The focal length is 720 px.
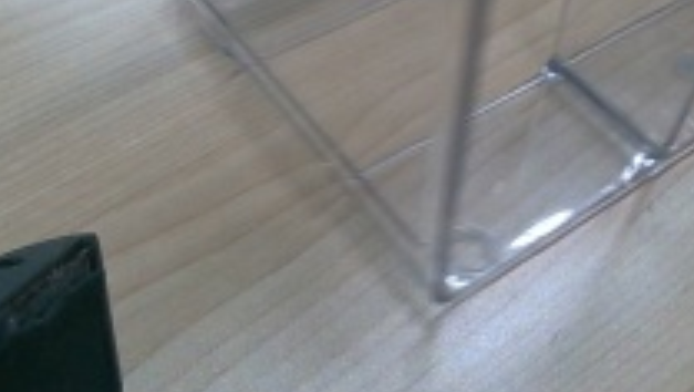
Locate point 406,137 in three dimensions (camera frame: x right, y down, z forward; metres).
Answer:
(0.017, -0.016, 0.207)

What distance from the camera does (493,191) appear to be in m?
0.194

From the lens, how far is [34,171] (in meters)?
0.204

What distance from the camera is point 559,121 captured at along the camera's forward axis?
20.9 centimetres

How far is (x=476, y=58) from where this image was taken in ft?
0.739

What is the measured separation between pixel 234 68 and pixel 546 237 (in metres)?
0.106

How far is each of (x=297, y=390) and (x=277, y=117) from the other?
83 mm

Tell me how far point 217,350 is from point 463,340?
58 millimetres

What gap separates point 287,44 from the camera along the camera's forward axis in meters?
0.231

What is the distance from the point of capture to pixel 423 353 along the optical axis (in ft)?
0.546

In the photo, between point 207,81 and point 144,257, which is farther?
point 207,81

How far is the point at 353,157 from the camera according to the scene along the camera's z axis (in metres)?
0.203

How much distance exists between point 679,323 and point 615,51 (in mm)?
96

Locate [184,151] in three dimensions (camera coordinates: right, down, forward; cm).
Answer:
(-4.4, -1.2, 20.6)

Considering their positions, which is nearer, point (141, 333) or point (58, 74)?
point (141, 333)

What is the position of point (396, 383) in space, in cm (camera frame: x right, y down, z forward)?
(1.2, 4.3, 16.2)

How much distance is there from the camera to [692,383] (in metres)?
0.158

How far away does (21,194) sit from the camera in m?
0.199

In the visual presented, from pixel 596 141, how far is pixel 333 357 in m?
0.099

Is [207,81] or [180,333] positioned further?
[207,81]

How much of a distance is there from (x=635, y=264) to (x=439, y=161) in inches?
2.35
